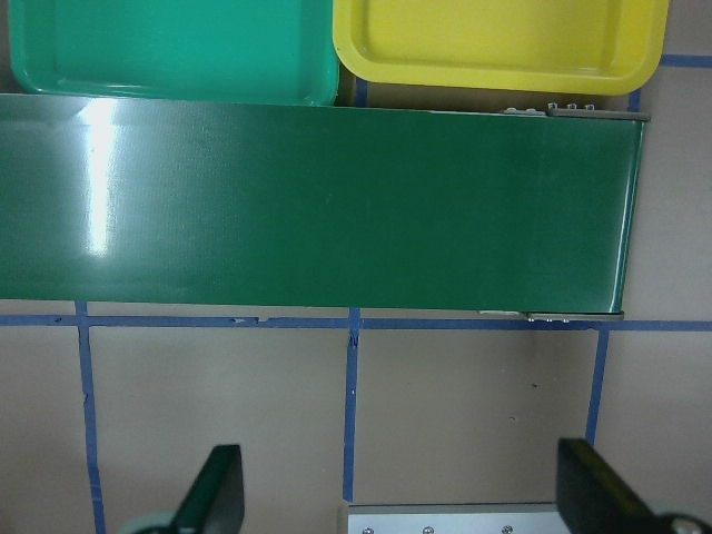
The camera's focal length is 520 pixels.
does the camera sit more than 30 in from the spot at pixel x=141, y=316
nope
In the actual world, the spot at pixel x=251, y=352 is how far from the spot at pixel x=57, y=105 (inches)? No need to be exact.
roughly 10 in
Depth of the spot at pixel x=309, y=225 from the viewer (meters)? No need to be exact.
Roughly 0.39 m from the viewpoint.
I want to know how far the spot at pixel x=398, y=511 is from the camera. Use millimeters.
Estimated at 509 mm.
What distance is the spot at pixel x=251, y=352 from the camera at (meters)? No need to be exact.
The depth is 0.48 m.
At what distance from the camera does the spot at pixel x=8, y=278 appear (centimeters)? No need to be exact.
It's roughly 38 cm from the lens.
